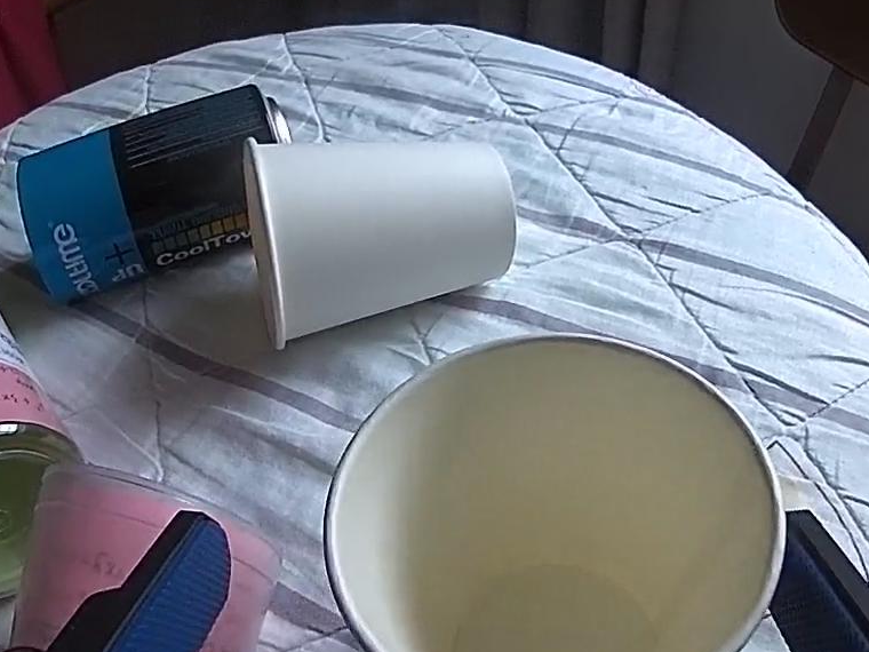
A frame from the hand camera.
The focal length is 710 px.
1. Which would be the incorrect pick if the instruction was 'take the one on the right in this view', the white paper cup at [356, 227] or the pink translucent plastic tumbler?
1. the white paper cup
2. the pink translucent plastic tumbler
2.
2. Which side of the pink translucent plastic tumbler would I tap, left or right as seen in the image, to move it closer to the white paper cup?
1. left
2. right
1.
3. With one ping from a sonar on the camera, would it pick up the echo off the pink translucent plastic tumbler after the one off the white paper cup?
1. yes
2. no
2.
